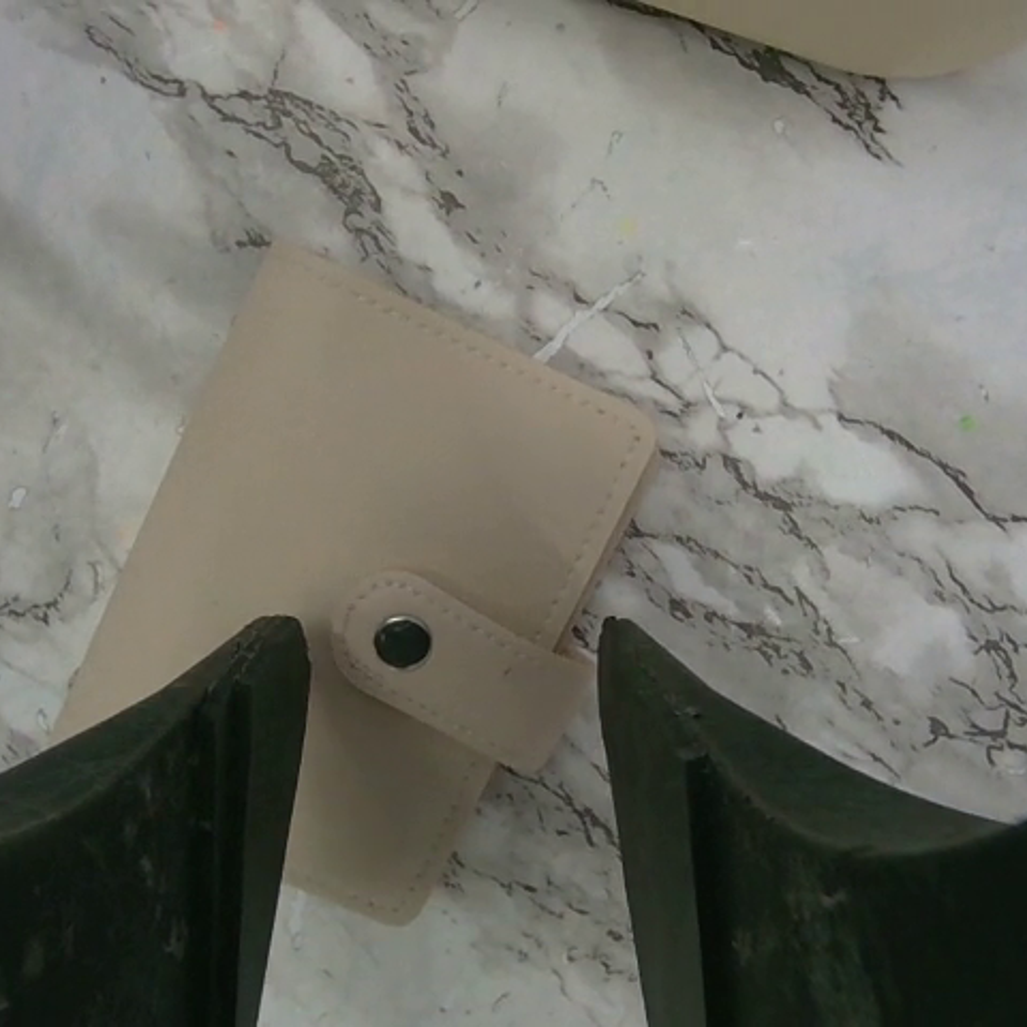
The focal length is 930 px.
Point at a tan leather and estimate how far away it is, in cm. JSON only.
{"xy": [390, 448], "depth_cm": 16.0}
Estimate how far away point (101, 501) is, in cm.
17.7
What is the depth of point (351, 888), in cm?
17.2
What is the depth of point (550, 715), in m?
0.159
